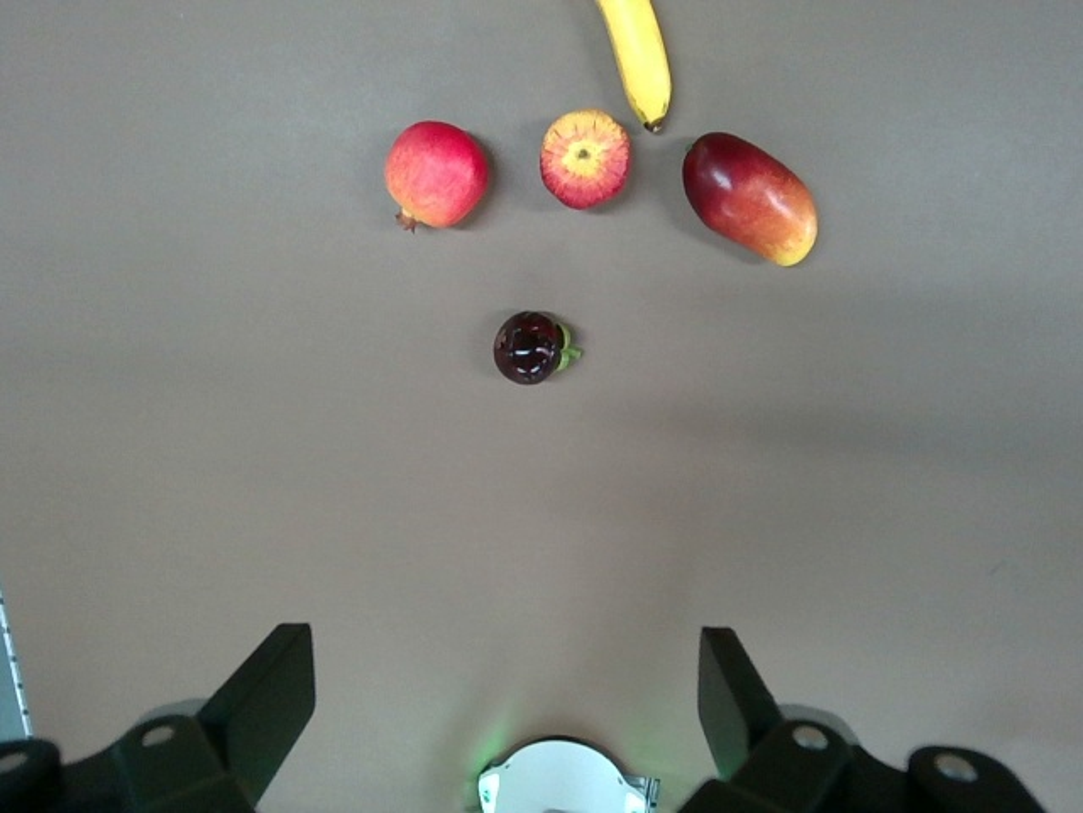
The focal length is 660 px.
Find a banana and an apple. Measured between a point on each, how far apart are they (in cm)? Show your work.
Banana: pixel (638, 60), depth ≈ 48.1 cm
Apple: pixel (584, 160), depth ≈ 48.1 cm
Gap in the image plane ≈ 8.5 cm
Depth gap = 48.1 - 48.1 = 0.0 cm
Distance = sqrt(gap in the image plane^2 + depth gap^2) = sqrt(8.5^2 + 0.0^2) = 8.5 cm
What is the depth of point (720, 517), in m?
0.629
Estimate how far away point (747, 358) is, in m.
0.580
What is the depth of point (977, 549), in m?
0.615
